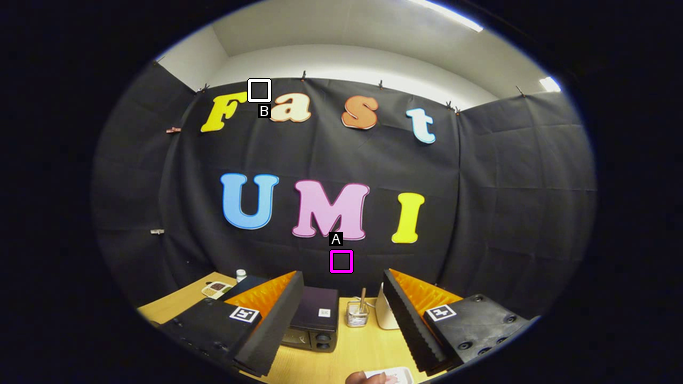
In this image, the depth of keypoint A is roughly 32.8 inches.
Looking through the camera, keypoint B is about 31.7 inches away.
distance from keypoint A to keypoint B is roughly 50.3 inches
